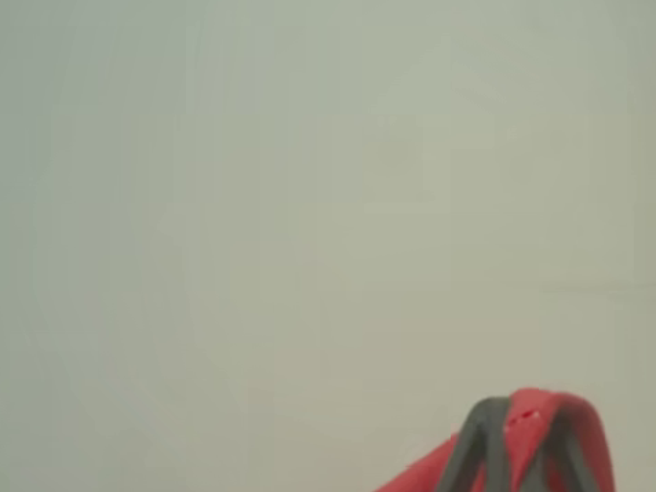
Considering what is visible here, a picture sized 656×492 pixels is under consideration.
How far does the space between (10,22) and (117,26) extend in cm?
7.3

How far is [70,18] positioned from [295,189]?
177 mm

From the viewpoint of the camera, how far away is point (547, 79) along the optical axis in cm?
39.2

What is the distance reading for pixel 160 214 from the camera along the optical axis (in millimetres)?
463

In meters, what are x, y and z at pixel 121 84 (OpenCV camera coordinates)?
(-0.119, -0.094, 0.474)

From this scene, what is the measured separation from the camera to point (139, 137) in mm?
467

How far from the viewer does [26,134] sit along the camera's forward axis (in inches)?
19.33

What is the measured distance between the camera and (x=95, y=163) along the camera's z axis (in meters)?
0.47

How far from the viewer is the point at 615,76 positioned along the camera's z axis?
0.38 metres

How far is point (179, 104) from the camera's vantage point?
1.514 feet

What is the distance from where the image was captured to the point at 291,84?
0.44 metres

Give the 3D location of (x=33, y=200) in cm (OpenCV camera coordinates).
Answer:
(-17.6, -2.5, 49.0)

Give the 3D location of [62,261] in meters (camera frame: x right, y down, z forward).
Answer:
(-0.160, 0.013, 0.483)

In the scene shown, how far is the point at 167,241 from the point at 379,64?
169 mm

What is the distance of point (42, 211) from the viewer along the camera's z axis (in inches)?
19.28
